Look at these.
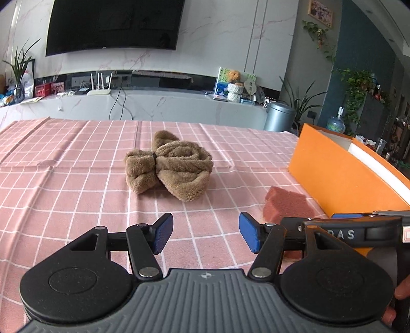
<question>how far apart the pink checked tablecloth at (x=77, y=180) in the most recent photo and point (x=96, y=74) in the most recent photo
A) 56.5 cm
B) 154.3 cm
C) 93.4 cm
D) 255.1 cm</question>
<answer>B</answer>
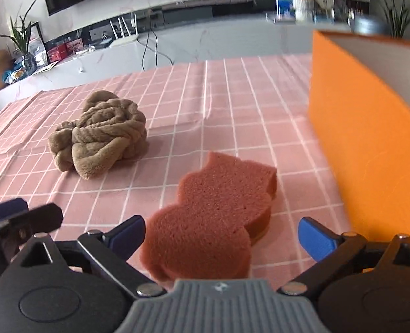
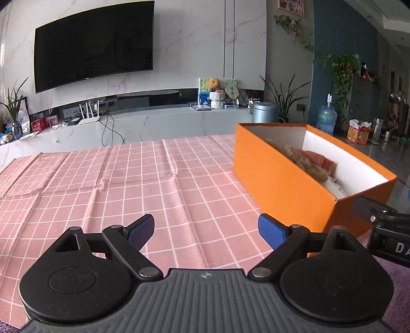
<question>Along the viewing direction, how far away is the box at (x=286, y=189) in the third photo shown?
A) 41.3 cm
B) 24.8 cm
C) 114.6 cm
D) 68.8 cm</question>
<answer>B</answer>
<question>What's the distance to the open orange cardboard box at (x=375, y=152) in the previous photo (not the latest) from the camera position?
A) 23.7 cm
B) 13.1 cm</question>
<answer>B</answer>
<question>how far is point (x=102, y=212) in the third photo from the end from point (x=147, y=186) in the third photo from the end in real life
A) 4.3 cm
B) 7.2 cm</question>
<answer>B</answer>
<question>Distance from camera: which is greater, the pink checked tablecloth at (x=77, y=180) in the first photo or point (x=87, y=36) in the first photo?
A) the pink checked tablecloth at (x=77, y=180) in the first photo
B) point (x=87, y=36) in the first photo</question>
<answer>B</answer>
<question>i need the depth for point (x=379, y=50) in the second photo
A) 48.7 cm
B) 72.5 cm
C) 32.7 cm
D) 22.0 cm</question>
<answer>D</answer>
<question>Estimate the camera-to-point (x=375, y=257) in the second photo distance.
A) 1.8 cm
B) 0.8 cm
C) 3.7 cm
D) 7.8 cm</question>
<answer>D</answer>
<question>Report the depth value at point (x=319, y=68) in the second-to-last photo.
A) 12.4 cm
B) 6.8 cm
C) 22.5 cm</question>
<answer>C</answer>
